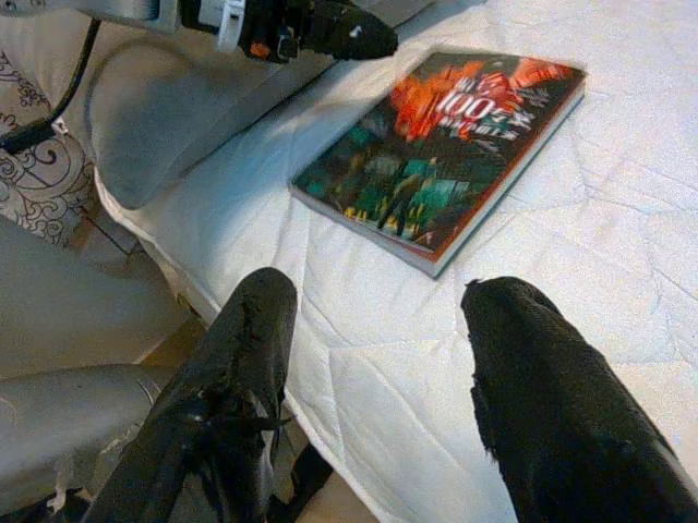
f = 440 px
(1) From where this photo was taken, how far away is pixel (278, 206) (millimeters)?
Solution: 355 mm or so.
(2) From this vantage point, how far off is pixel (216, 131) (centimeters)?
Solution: I'd estimate 38.6 cm.
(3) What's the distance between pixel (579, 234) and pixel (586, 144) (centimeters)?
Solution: It comes to 7.8 cm.
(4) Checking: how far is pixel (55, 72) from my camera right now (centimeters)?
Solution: Roughly 33.4 cm.
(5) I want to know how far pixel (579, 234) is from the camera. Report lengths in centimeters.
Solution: The depth is 27.0 cm.
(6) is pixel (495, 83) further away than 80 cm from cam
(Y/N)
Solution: N
